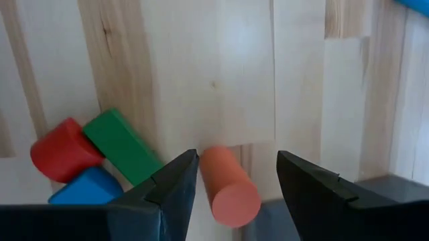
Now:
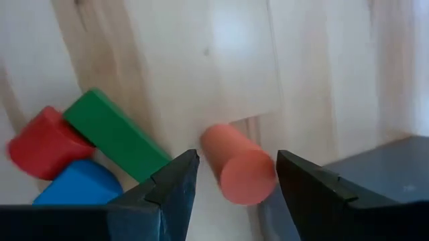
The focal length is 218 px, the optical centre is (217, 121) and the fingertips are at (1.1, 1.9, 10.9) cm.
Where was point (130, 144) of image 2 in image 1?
[136, 159]
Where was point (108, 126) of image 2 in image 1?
[119, 141]
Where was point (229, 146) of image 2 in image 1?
[224, 170]
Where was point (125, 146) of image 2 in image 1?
[132, 160]
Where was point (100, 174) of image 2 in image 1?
[107, 181]
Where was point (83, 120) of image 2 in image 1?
[98, 134]
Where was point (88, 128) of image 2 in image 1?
[101, 142]
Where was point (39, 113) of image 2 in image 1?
[61, 123]
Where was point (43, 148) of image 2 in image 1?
[61, 155]
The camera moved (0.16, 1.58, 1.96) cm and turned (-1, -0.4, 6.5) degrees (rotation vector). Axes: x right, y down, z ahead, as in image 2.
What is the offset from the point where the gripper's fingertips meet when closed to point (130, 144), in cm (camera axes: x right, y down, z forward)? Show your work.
Same point in image 1: (136, 159)
Lens distortion: small
Without the rotation = (136, 159) rotated by (1, 0.4, -6.5) degrees = (143, 164)
Parallax in y = 164 - 144 = 20 px
Pixels from centre = 164 - 121 = 43 px
Depth = (focal length * move down - pixels from centre * move ahead) / parallax = (218 * 1.58 - 43 * 1.96) / 20 = (344.44 - 84.28) / 20 = 260.16 / 20 = 13.0 cm
Right of the camera = (x - centre x) * depth / focal length = (130 - 217) * 13.0 / 218 = -5.2 cm
Down from the camera = (y - centre y) * depth / focal length = (144 - 121) * 13.0 / 218 = 1.4 cm
From the fingertips = (right, down, depth) - fingertips = (-5.2, 1.4, 13.0) - (1.1, 1.9, 10.9) = (-6.3, -0.5, 2.1) cm
If I closed now, would that point be between the fingertips? no
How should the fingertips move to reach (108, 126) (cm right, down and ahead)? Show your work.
Same point in image 1: (119, 141)
Lens distortion: small
Without the rotation = (119, 141) rotated by (1, 0.4, -6.5) degrees = (124, 148)
Parallax in y = 148 - 126 = 22 px
Pixels from centre = 148 - 121 = 27 px
Depth = (focal length * move down - pixels from centre * move ahead) / parallax = (218 * 1.58 - 27 * 1.96) / 22 = (344.44 - 52.92) / 22 = 291.52 / 22 = 13.3 cm
Right of the camera = (x - centre x) * depth / focal length = (108 - 217) * 13.3 / 218 = -6.7 cm
Down from the camera = (y - centre y) * depth / focal length = (126 - 121) * 13.3 / 218 = 0.3 cm
From the fingertips = (right, down, depth) - fingertips = (-6.7, 0.3, 13.3) - (1.1, 1.9, 10.9) = (-7.8, -1.6, 2.4) cm
If I closed now, would that point be between the fingertips? no
